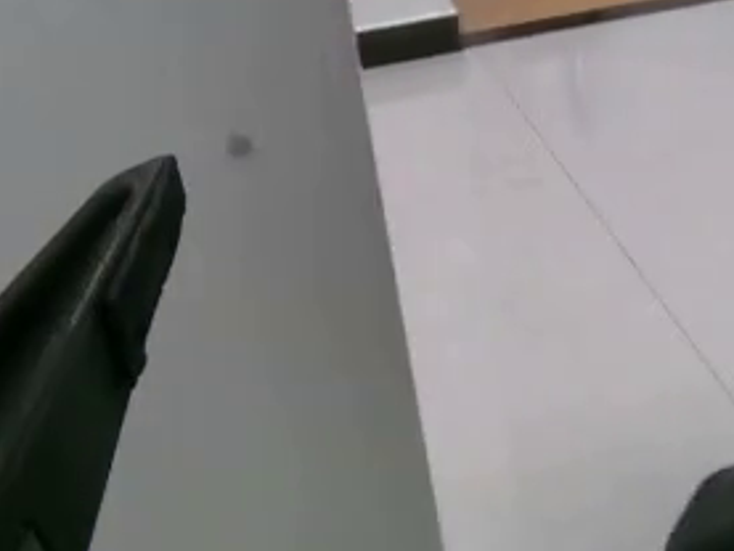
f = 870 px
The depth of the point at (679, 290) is 100.5 cm.
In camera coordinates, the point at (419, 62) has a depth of 162.3 cm.
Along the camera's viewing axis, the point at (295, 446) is 46.1 cm out.
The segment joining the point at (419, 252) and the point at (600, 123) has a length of 42.5 cm.
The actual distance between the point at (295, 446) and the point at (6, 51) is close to 23.5 cm.
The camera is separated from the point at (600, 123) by 133.9 cm.
